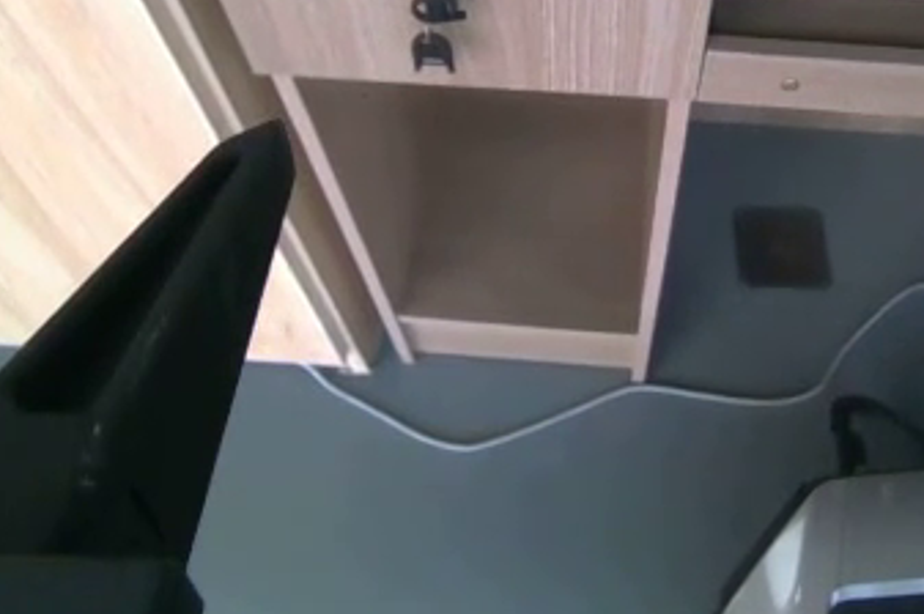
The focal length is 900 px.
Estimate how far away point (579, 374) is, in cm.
109.8
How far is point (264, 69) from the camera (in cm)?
60.5
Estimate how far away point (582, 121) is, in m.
1.154
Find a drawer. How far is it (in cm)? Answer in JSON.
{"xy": [557, 34], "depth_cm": 55.3}
